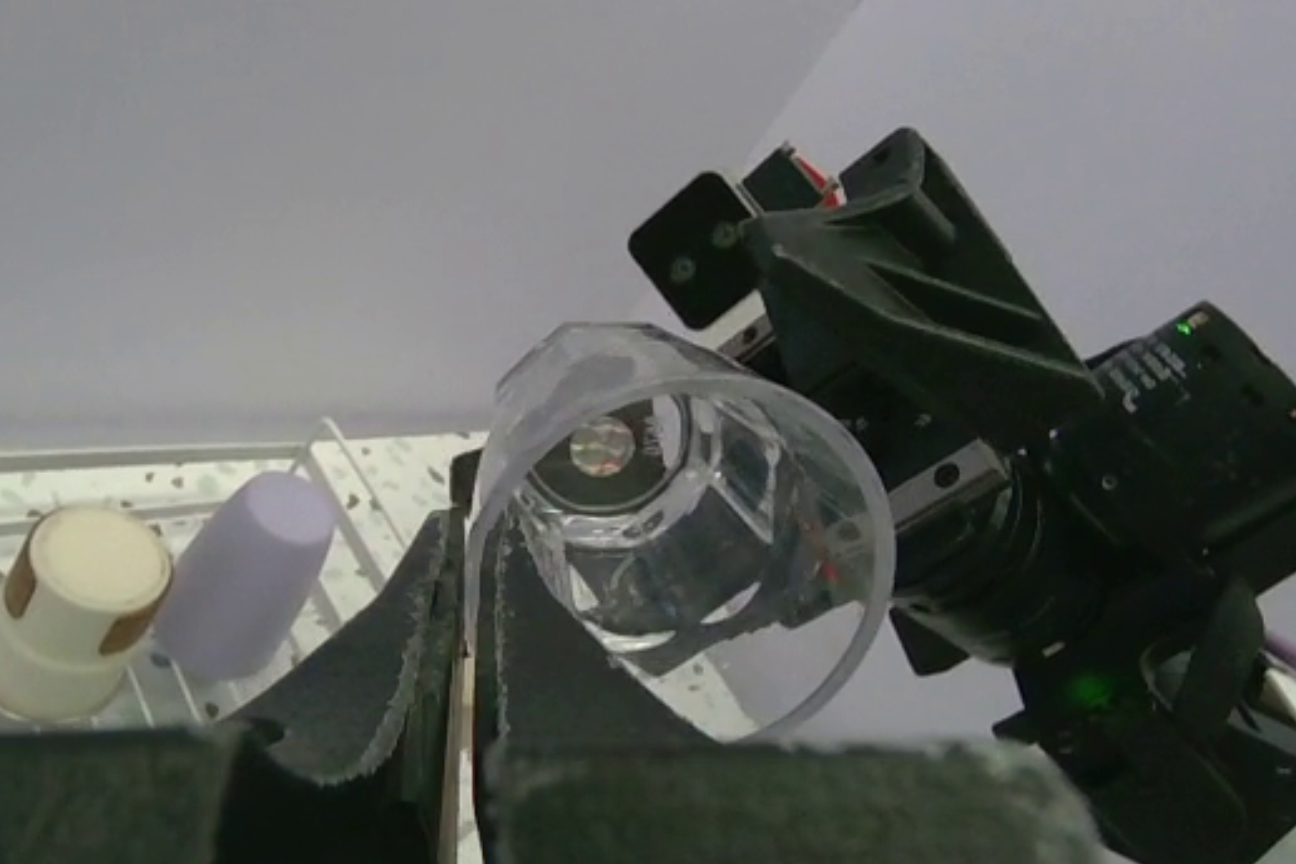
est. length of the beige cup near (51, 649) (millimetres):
107
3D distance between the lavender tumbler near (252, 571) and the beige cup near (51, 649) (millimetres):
100
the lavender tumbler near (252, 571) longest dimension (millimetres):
123
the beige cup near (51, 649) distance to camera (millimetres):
450
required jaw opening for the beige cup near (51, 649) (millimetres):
67
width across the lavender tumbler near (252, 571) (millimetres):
68
